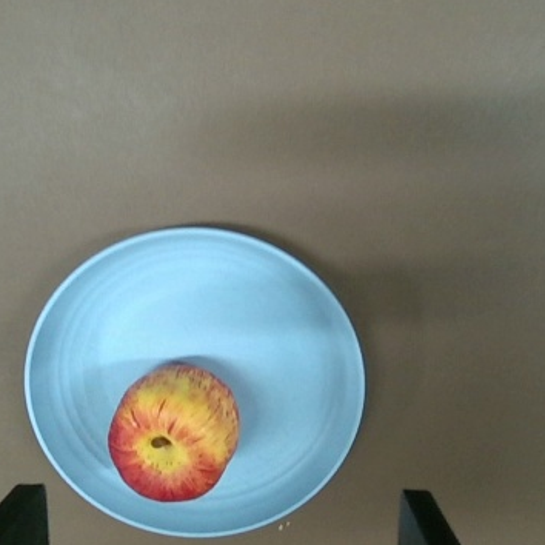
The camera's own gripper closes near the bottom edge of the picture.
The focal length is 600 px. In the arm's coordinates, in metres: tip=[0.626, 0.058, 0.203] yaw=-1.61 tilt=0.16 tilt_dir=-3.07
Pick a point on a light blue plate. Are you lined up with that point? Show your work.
Light blue plate: pixel (214, 299)
Going straight down, the gripper lands at: (238, 320)
Error right in the picture: about -0.014 m
Error up in the picture: about 0.013 m
Picture right, in the arm's axes = (cos(yaw), sin(yaw)) = (cos(-1.61), sin(-1.61)) = (-0.039, -0.999)
Picture up, in the arm's axes = (-sin(yaw), cos(yaw)) = (0.999, -0.039)
Move = error right * picture right + error up * picture up = -0.014 * (-0.039, -0.999) + 0.013 * (0.999, -0.039) = (0.014, 0.013) m
Goal = tip + move = (0.626, 0.058) + (0.014, 0.013) = (0.640, 0.071) m
Distance to move = sqrt(0.014^2 + 0.013^2) = 0.019 m
Lined up (within 0.02 m)? 0.019 < 0.02, so yes
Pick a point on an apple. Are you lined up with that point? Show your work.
Apple: pixel (173, 438)
Going straight down, the gripper lands at: (238, 320)
Error right in the picture: about -0.035 m
Error up in the picture: about -0.048 m
Picture right, in the arm's axes = (cos(yaw), sin(yaw)) = (cos(-1.61), sin(-1.61)) = (-0.039, -0.999)
Picture up, in the arm's axes = (-sin(yaw), cos(yaw)) = (0.999, -0.039)
Move = error right * picture right + error up * picture up = -0.035 * (-0.039, -0.999) + (-0.048) * (0.999, -0.039) = (-0.047, 0.037) m
Goal = tip + move = (0.626, 0.058) + (-0.047, 0.037) = (0.579, 0.095) m
Distance to move = sqrt((-0.047)^2 + 0.037^2) = 0.060 m
Lined up (within 0.02 m)? 0.060 >= 0.02, so no
